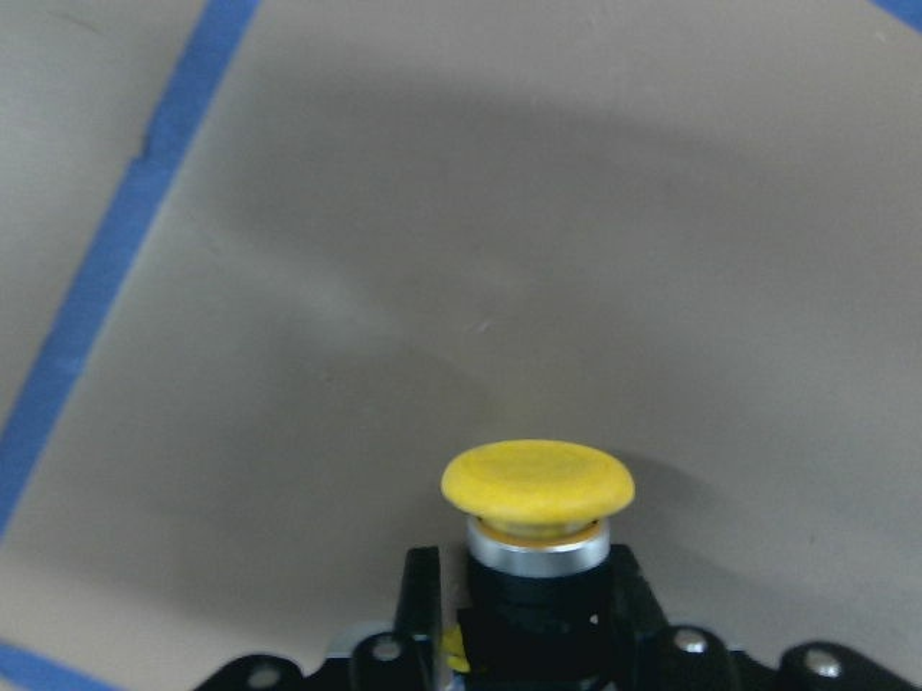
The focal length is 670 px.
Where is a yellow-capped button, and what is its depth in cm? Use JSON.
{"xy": [542, 488], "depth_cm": 13.0}
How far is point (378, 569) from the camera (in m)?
0.163
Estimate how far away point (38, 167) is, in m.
0.149
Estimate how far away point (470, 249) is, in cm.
16.0
